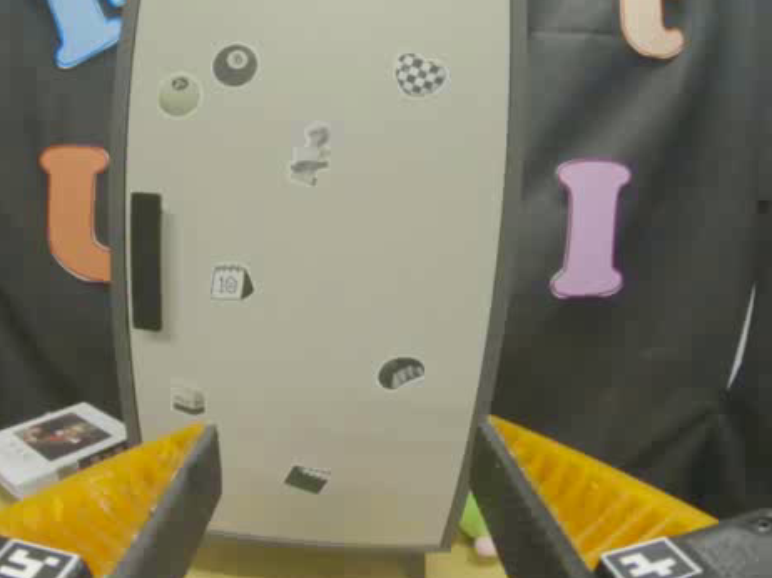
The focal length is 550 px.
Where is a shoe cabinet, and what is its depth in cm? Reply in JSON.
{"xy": [318, 214], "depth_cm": 49.9}
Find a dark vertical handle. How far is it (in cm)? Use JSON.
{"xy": [146, 261], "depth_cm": 51.3}
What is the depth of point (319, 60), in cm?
47.7
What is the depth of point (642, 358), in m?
1.023
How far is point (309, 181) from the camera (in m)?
0.494
